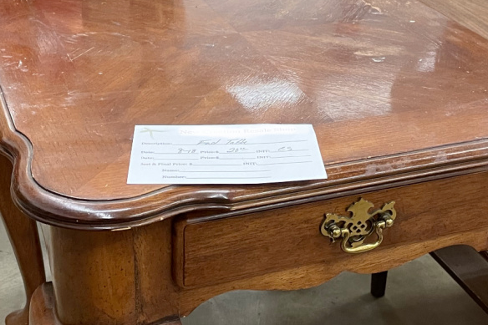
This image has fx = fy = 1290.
The white price tag on table at (226, 154), length end to end?
about 0.169 meters
What's the depth to the white price tag on table at (226, 154)?
about 1.156 meters
